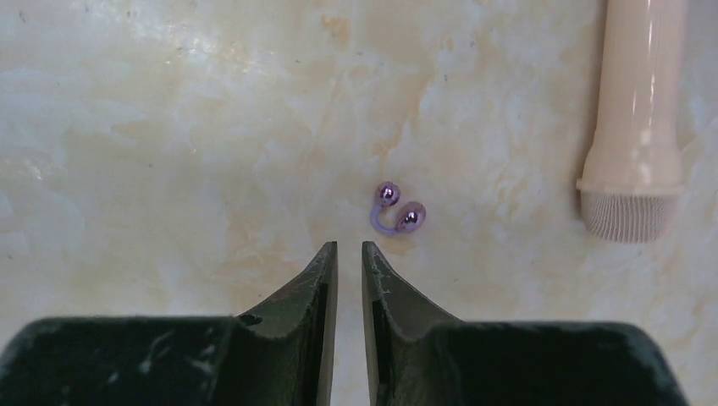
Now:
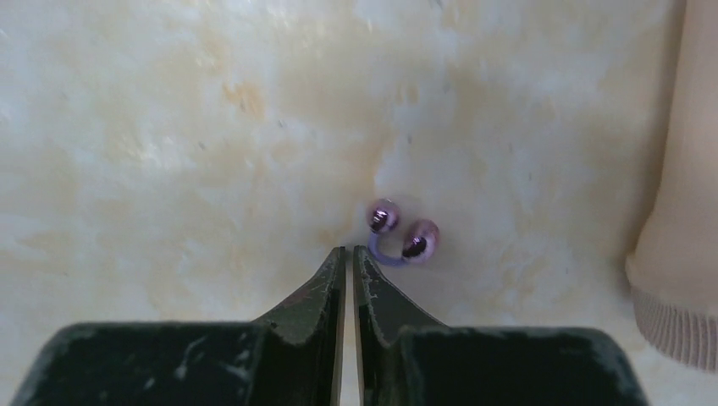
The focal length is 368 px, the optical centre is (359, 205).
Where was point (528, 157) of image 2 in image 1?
[518, 101]
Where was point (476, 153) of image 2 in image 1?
[487, 94]
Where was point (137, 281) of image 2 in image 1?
[216, 176]
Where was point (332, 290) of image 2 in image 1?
on the gripper
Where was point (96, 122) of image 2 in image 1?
[214, 28]
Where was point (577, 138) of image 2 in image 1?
[547, 91]
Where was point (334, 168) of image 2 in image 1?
[392, 92]
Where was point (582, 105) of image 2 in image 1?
[551, 69]
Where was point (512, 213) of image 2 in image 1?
[507, 142]
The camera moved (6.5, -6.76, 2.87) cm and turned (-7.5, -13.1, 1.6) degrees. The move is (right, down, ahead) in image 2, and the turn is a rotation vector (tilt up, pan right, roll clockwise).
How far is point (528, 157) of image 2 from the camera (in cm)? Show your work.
In image 1: (518, 101)
Lens distortion: small
Without the rotation = (518, 101) rotated by (7.5, 13.1, -1.6) degrees = (639, 20)
Parallax in y = 20 - 157 = -137 px
Pixels from centre = 20 - 205 = -185 px
Depth = (focal length * move down - pixels from centre * move ahead) / parallax = (368 * (-6.76) - (-185) * 2.87) / (-137) = (-2487.68 - (-530.95)) / (-137) = -1956.73 / (-137) = 14.3 cm
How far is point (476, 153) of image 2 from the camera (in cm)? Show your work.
In image 1: (487, 94)
Lens distortion: small
Without the rotation = (487, 94) rotated by (7.5, 13.1, -1.6) degrees = (598, 16)
Parallax in y = 16 - 153 = -137 px
Pixels from centre = 16 - 205 = -189 px
Depth = (focal length * move down - pixels from centre * move ahead) / parallax = (368 * (-6.76) - (-189) * 2.87) / (-137) = (-2487.68 - (-542.43)) / (-137) = -1945.25 / (-137) = 14.2 cm
